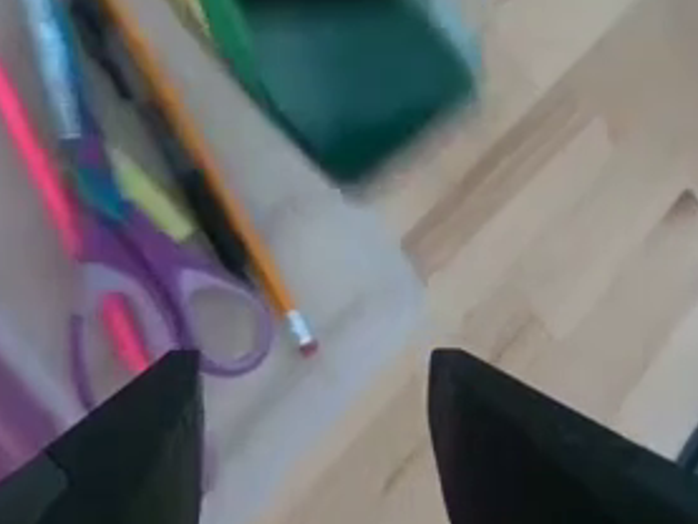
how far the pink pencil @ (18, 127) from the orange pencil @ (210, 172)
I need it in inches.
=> 2.8 inches
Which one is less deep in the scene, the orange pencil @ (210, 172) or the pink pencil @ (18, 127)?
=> the pink pencil
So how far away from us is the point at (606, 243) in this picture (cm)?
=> 42.1 centimetres
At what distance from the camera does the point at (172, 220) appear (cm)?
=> 28.7 centimetres
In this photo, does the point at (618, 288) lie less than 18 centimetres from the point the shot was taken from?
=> nope
